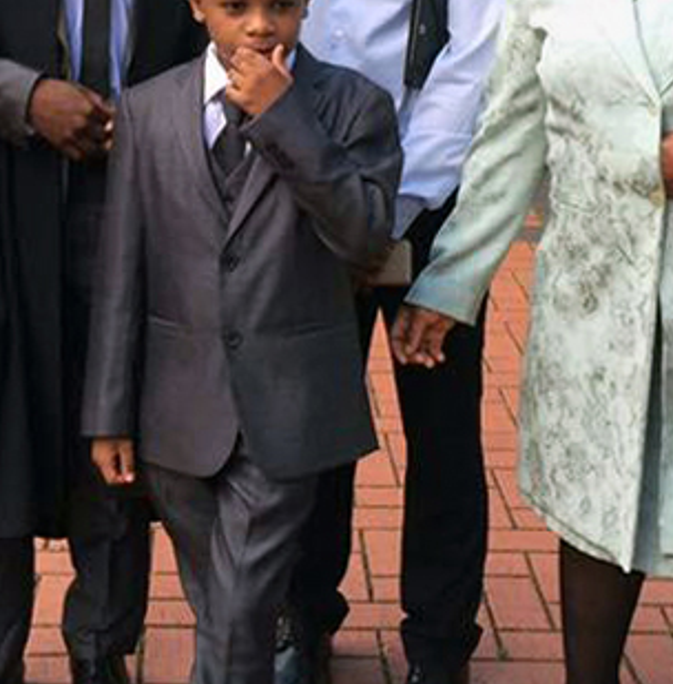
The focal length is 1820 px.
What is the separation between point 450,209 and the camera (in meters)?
3.41

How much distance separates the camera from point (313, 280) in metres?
2.96

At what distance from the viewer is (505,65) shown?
3.17 m

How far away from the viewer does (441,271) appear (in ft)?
10.6

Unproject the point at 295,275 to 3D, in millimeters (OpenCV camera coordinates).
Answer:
(-66, -107, 2932)

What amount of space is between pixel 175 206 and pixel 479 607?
4.65ft

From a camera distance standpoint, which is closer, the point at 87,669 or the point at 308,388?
the point at 308,388

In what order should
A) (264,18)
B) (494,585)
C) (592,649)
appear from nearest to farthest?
(264,18) < (592,649) < (494,585)

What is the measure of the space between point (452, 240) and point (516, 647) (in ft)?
3.94

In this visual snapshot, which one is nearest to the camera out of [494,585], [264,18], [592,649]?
[264,18]

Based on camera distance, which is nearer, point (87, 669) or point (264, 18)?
point (264, 18)

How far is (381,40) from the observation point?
10.8 feet

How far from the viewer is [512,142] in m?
3.22

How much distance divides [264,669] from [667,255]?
947 mm

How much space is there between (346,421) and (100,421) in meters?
0.41

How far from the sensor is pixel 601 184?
3.04m

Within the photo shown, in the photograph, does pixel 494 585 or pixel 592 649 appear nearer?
pixel 592 649

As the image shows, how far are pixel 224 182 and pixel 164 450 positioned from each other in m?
0.45

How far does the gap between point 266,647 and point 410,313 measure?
0.64 meters

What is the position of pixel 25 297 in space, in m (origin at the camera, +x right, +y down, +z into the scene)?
(-0.56, -0.08, 3.25)

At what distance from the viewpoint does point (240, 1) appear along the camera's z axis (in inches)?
109

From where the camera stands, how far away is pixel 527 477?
3338mm

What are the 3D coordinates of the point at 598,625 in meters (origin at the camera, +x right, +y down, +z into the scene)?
(0.47, 0.51, 3.37)
